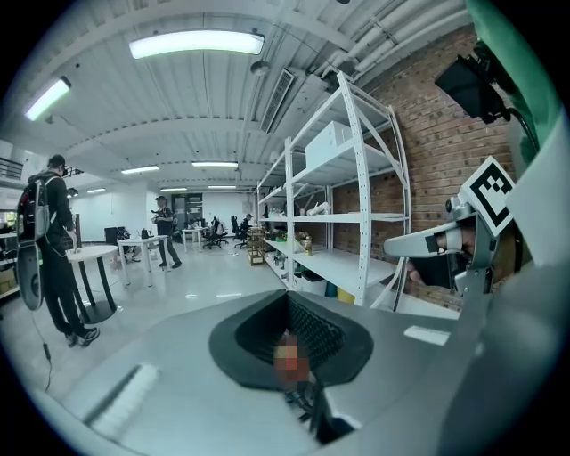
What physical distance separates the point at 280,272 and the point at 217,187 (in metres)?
4.719

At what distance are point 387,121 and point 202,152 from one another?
13.036 ft

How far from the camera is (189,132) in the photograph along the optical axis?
2.135m

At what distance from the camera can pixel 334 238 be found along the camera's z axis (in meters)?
1.738

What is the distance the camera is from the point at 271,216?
99.98 inches

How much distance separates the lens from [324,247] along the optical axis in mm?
1795

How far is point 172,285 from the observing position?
1.727 metres

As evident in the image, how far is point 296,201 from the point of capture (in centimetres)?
266.0

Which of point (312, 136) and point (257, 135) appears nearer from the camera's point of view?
point (312, 136)

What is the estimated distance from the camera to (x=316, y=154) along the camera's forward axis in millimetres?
1030

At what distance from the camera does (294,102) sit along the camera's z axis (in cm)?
142.2

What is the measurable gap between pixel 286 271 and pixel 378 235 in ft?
4.516

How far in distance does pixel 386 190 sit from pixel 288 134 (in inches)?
77.71

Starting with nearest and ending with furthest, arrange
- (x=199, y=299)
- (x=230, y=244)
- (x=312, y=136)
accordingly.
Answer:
(x=312, y=136)
(x=199, y=299)
(x=230, y=244)

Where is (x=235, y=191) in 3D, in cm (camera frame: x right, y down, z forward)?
(-199.3, -138.3, 544.0)

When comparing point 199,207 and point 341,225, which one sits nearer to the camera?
point 341,225

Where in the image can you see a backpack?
(32, 214)

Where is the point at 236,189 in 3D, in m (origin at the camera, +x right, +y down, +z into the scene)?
(-1.951, -1.494, 5.422)
